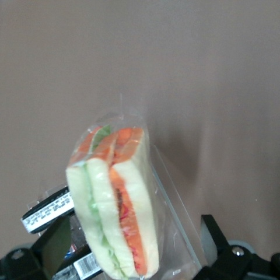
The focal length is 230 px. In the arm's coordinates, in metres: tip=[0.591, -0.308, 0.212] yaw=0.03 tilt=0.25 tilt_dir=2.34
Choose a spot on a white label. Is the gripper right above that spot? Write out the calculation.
White label: pixel (50, 210)
Spot straight below the gripper: (137, 217)
Gap right in the picture ≈ -0.119 m
Gap up in the picture ≈ -0.016 m, ignoring height (the point only appears above the landing spot because of the viewpoint)
Picture right, in the arm's axes = (cos(yaw), sin(yaw)) = (cos(0.03), sin(0.03)) = (1.000, 0.030)
Picture up, in the arm's axes = (-sin(yaw), cos(yaw)) = (-0.030, 1.000)
Move = gap right × picture right + gap up × picture up = -0.119 × (1.000, 0.030) + (-0.016) × (-0.030, 1.000) = (-0.119, -0.020) m
Target = tip + move = (0.591, -0.308) + (-0.119, -0.020) = (0.472, -0.328) m
Distance to move = √((-0.119)² + (-0.020)²) = 0.121 m
Lined up (within 0.02 m)? 0.121 ≥ 0.02, so no
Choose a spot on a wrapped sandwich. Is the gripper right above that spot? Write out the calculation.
Wrapped sandwich: pixel (117, 203)
Spot straight below the gripper: (137, 217)
Gap right in the picture ≈ -0.006 m
Gap up in the picture ≈ 0.015 m
Picture right, in the arm's axes = (cos(yaw), sin(yaw)) = (cos(0.03), sin(0.03)) = (1.000, 0.030)
Picture up, in the arm's axes = (-sin(yaw), cos(yaw)) = (-0.030, 1.000)
Move = gap right × picture right + gap up × picture up = -0.006 × (1.000, 0.030) + 0.015 × (-0.030, 1.000) = (-0.006, 0.015) m
Target = tip + move = (0.591, -0.308) + (-0.006, 0.015) = (0.585, -0.293) m
Distance to move = √((-0.006)² + 0.015²) = 0.016 m
Lined up (within 0.02 m)? 0.016 < 0.02, so yes
